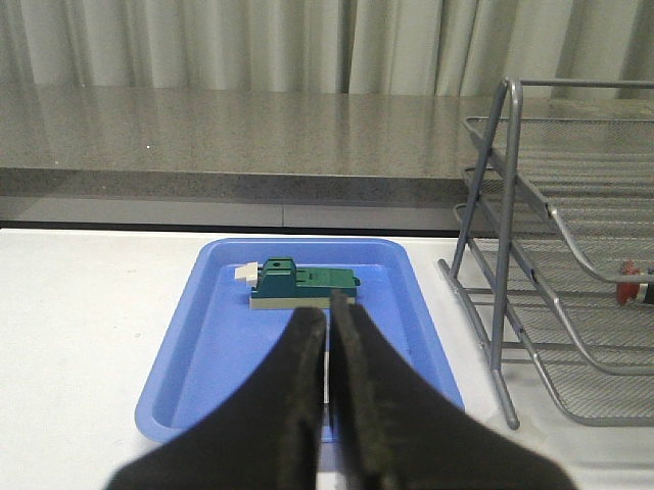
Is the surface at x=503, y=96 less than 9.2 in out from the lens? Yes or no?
no

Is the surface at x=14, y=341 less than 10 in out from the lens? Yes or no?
no

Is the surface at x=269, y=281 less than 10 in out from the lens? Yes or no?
no

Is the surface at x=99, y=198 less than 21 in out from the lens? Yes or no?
no

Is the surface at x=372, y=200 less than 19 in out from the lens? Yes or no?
no

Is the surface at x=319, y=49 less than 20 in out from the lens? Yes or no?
no

